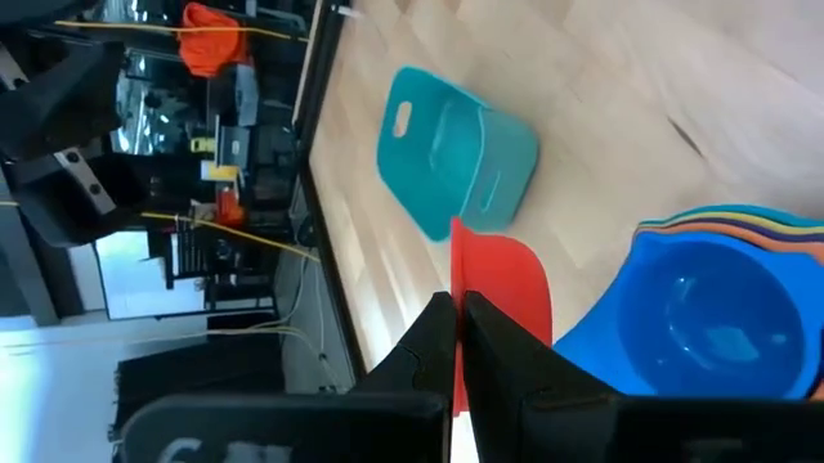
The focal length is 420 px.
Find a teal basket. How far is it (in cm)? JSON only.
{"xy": [456, 147], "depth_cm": 38.8}
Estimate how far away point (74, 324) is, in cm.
409.3
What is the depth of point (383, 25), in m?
0.53
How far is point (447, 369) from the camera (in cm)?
6.6
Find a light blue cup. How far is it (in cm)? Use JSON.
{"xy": [699, 328], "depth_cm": 16.6}
